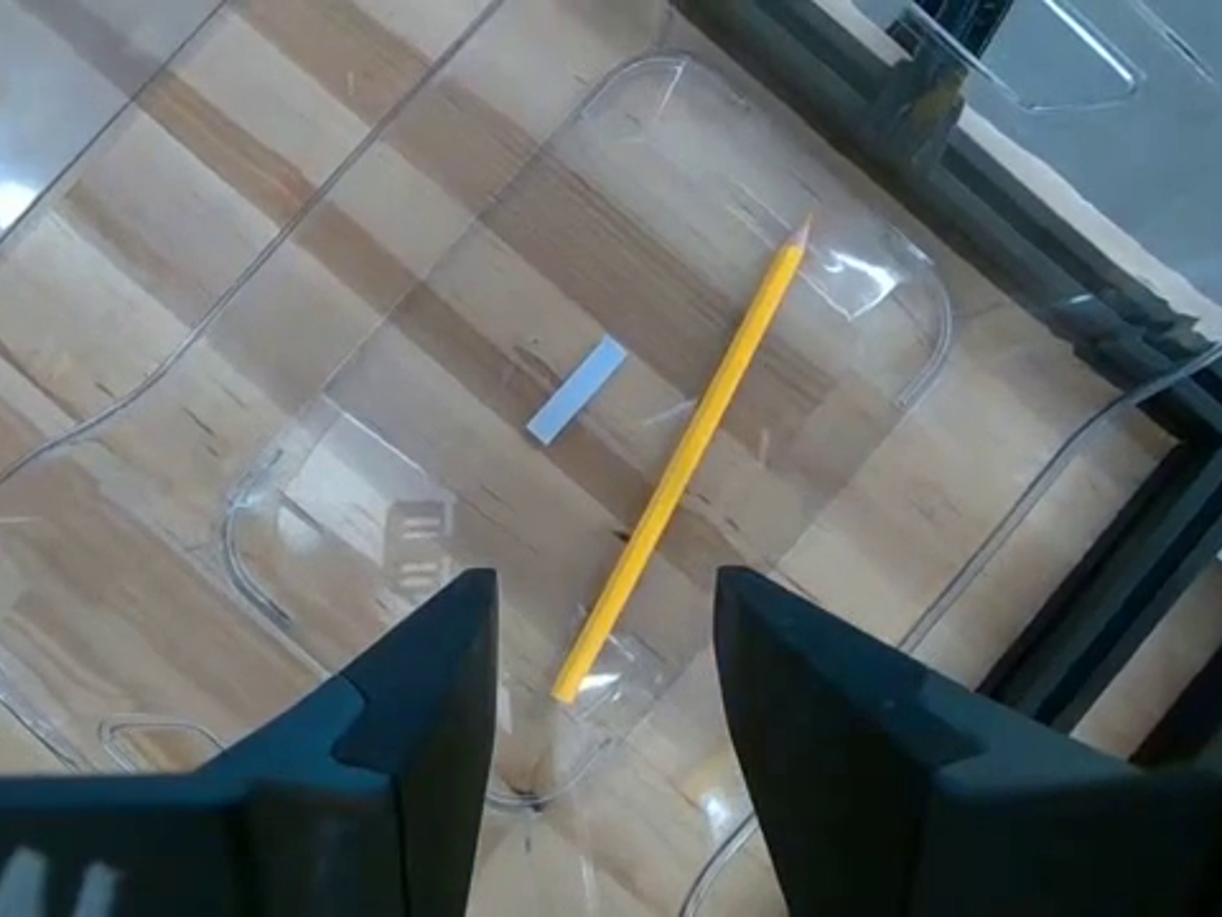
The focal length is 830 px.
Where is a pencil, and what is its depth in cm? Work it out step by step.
Location: (785, 266)
Edges: (559, 702), (809, 220)
Apparent size = sqrt((809 - 559)^2 + (702 - 220)^2) = 543 px
Physical size ≈ 17.9 cm
Distance = focal length * physical size / apparent size = 830 * 17.9 / 543 = 27.4 cm
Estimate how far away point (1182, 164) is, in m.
0.274
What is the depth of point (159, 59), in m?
0.271
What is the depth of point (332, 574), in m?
0.271
